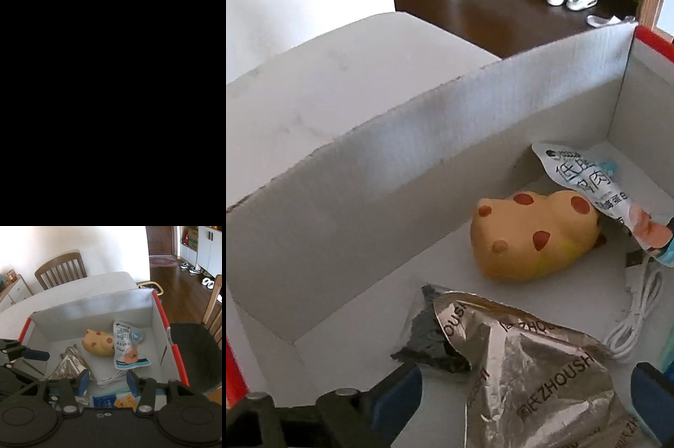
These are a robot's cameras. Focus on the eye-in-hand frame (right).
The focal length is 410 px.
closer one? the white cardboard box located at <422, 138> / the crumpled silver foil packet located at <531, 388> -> crumpled silver foil packet
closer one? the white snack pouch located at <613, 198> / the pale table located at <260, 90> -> white snack pouch
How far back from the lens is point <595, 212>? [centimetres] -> 21.7
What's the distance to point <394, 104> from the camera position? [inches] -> 13.5
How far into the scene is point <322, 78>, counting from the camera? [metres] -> 0.382
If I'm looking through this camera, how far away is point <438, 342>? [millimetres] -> 197
